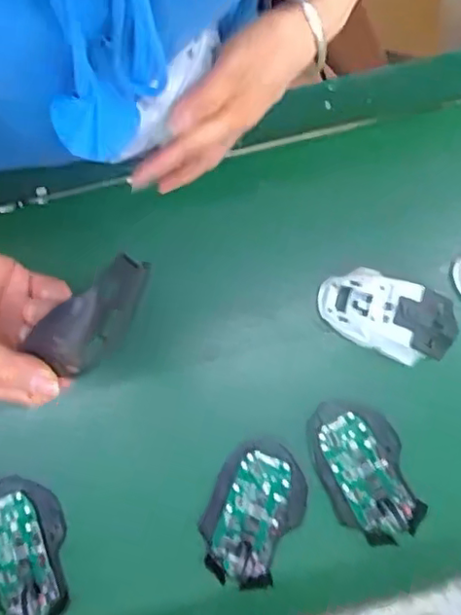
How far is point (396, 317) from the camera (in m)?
0.506
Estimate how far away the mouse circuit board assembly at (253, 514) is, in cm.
50.2
